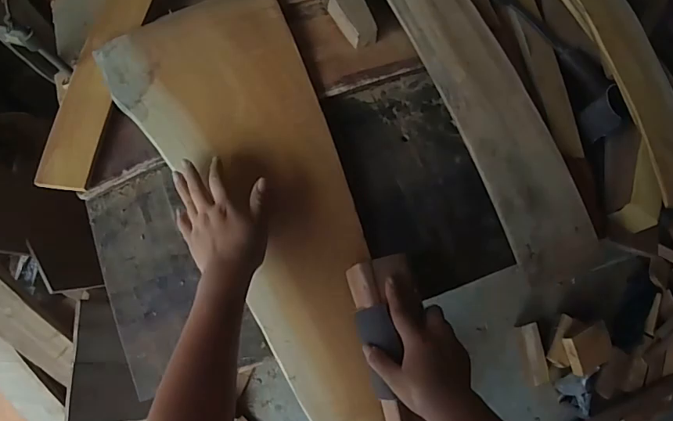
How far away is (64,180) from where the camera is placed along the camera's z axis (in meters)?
0.555

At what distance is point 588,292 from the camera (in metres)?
1.282

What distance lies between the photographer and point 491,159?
535 millimetres

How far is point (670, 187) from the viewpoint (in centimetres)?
48.5

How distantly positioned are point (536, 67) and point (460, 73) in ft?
0.360

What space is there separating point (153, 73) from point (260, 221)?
0.858 ft

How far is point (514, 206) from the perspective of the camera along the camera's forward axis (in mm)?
522

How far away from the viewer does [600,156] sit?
614 millimetres

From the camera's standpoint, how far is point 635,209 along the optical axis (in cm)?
50.7

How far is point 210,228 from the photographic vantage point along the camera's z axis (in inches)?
19.03

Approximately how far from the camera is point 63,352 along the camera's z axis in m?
0.843

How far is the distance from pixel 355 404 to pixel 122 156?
1.380ft

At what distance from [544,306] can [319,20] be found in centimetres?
105.5

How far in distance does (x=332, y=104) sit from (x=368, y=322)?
283 millimetres

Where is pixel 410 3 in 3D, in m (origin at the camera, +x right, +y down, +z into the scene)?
(0.102, -0.279, 0.596)

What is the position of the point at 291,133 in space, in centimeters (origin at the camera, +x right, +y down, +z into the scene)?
(-5.2, -9.3, 57.0)

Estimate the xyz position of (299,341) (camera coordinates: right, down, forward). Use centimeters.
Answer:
(-4.0, 14.3, 51.0)
